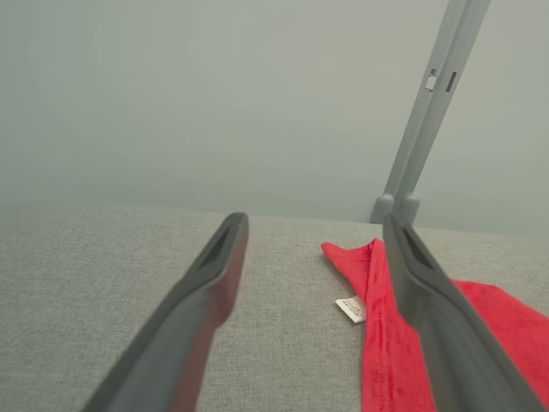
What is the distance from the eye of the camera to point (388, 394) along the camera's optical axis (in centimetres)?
19.5

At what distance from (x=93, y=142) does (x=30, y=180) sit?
14.0 cm

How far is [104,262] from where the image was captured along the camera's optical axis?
276mm

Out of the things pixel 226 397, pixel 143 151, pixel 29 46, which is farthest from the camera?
pixel 143 151

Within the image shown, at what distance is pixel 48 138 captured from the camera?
22.54 inches

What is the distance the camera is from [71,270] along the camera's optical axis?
266mm

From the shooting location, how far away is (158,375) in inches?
2.50

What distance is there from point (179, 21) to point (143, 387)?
531 millimetres

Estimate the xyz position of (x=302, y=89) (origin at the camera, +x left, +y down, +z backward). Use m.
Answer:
(-0.047, -0.193, -0.555)

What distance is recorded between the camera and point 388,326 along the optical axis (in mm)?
229

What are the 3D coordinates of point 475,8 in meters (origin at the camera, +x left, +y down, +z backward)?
(-0.308, -0.305, -0.482)

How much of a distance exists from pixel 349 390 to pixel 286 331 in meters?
0.056

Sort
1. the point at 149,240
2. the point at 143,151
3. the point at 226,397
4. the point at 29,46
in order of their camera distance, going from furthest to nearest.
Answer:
1. the point at 143,151
2. the point at 29,46
3. the point at 149,240
4. the point at 226,397

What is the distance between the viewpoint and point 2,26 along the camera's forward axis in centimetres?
47.1

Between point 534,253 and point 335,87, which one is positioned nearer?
point 534,253

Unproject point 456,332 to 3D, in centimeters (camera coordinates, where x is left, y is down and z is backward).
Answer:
(-3.8, 2.7, -6.7)

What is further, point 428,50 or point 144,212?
point 428,50

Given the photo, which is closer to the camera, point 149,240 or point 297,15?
point 149,240

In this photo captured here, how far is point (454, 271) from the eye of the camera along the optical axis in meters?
0.309

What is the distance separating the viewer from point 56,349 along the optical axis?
21.1 centimetres

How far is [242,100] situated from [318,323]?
0.419 meters

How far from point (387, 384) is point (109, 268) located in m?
0.217

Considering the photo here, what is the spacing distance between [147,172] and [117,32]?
22.8 centimetres
